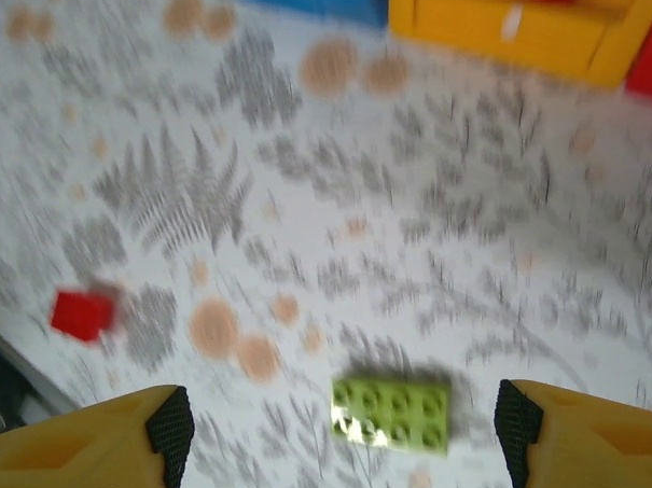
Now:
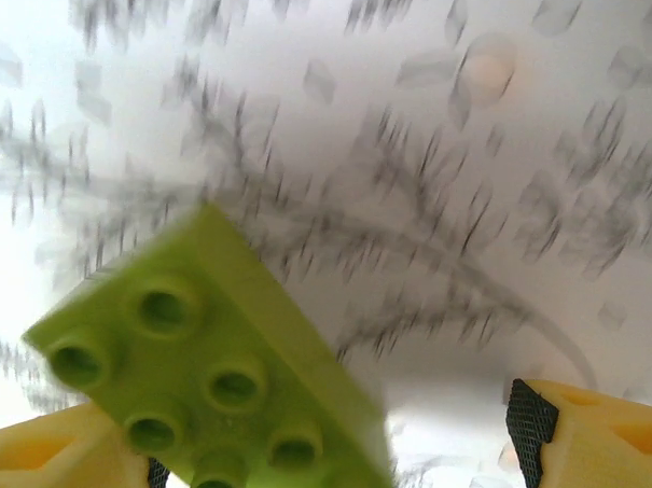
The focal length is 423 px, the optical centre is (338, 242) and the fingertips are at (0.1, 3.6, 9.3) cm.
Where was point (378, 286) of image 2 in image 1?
[485, 331]
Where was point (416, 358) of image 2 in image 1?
[500, 367]
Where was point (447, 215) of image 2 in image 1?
[511, 305]
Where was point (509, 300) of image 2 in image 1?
[539, 344]
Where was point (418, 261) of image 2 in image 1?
[500, 323]
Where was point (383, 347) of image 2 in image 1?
[486, 360]
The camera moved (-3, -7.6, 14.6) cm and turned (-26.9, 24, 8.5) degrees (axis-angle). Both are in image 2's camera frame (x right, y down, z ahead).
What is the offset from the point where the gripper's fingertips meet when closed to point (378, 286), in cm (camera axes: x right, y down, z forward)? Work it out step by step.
Same point in image 1: (485, 331)
Lens distortion: small
Corrected for the turn = (485, 331) rotated by (26.9, -24, -8.5) degrees = (297, 118)
Parallax in y = 118 - 286 = -168 px
Pixels from centre = 118 - 242 = -124 px
Depth = (focal length * move down - pixels from centre * move ahead) / parallax = (423 * (-7.6) - (-124) * 14.6) / (-168) = (-3214.8 - (-1810.4)) / (-168) = -1404.4 / (-168) = 8.4 cm
Right of the camera = (x - centre x) * depth / focal length = (378 - 338) * 8.4 / 423 = 0.8 cm
Down from the camera = (y - centre y) * depth / focal length = (286 - 242) * 8.4 / 423 = 0.9 cm
Offset = (right, down, depth) - fingertips = (0.8, 0.9, 8.4) - (0.1, 3.6, 9.3) = (0.7, -2.7, -0.9) cm
Would the fingertips close on that exact spot? no
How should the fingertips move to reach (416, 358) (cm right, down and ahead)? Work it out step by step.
Same point in image 1: (500, 367)
Lens distortion: small
Corrected for the turn = (500, 367) rotated by (26.9, -24, -8.5) degrees = (313, 150)
Parallax in y = 150 - 358 = -208 px
Pixels from centre = 150 - 242 = -92 px
Depth = (focal length * move down - pixels from centre * move ahead) / parallax = (423 * (-7.6) - (-92) * 14.6) / (-208) = (-3214.8 - (-1343.2)) / (-208) = -1871.6 / (-208) = 9.0 cm
Right of the camera = (x - centre x) * depth / focal length = (416 - 338) * 9.0 / 423 = 1.7 cm
Down from the camera = (y - centre y) * depth / focal length = (358 - 242) * 9.0 / 423 = 2.5 cm
Offset = (right, down, depth) - fingertips = (1.7, 2.5, 9.0) - (0.1, 3.6, 9.3) = (1.6, -1.1, -0.3) cm
Would the fingertips close on that exact spot? maybe
